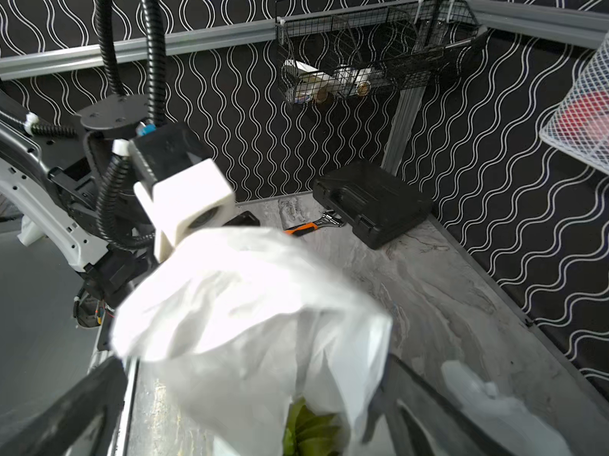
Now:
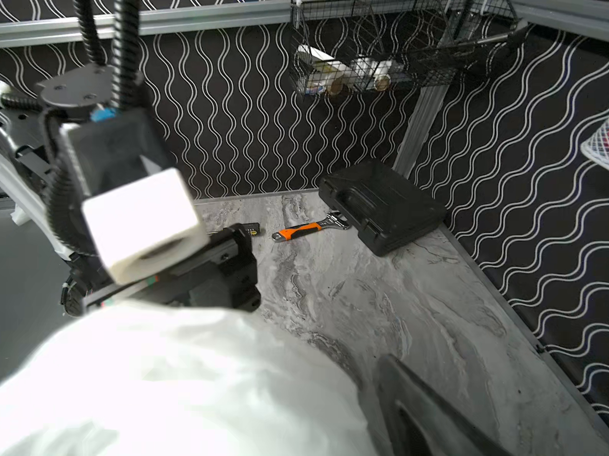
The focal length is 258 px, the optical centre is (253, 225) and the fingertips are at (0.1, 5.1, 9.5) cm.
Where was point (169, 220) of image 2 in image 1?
[209, 194]
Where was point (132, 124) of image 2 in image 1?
[178, 130]
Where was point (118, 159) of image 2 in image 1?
[172, 155]
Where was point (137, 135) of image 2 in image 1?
[182, 138]
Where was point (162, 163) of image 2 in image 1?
[201, 156]
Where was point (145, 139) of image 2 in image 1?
[187, 140]
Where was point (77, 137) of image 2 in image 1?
[142, 143]
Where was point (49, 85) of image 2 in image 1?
[85, 114]
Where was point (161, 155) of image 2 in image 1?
[200, 150]
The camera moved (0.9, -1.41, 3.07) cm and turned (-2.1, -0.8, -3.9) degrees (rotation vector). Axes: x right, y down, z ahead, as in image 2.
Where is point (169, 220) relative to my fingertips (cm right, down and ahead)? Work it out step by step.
In image 1: (209, 194)
Lens distortion: small
With the camera's turn undone = (209, 194) rotated by (2.1, 0.8, 3.9) degrees = (215, 182)
Parallax in x = 215 − 169 = 46 px
Pixels from centre = 215 − 253 = -38 px
Depth = (focal length × move right − pixels from centre × move ahead) ÷ parallax = (258 × 0.9 − (-38) × 3.07) ÷ 46 = (232.2 − (-116.66)) ÷ 46 = 348.86 ÷ 46 = 7.6 cm
Right of the camera = (x − centre x) × depth ÷ focal length = (169 − 253) × 7.6 ÷ 258 = -2.5 cm
Down from the camera = (y − centre y) × depth ÷ focal length = (220 − 225) × 7.6 ÷ 258 = -0.1 cm
Offset = (right, down, depth) − fingertips = (-2.5, -0.1, 7.6) − (0.1, 5.1, 9.5) = (-2.6, -5.2, -1.9) cm
Between the fingers? no
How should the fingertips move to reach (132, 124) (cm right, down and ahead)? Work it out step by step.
In image 1: (178, 130)
Lens distortion: small
With the camera's turn undone = (178, 130) rotated by (2.1, 0.8, 3.9) degrees = (188, 115)
Parallax in x = 188 − 132 = 56 px
Pixels from centre = 188 − 253 = -65 px
Depth = (focal length × move right − pixels from centre × move ahead) ÷ parallax = (258 × 0.9 − (-65) × 3.07) ÷ 56 = (232.2 − (-199.55)) ÷ 56 = 431.75 ÷ 56 = 7.7 cm
Right of the camera ≈ -3.6 cm
Down from the camera ≈ -2.8 cm
Offset = (right, down, depth) − fingertips = (-3.6, -2.8, 7.7) − (0.1, 5.1, 9.5) = (-3.7, -7.9, -1.8) cm
Between the fingers? no
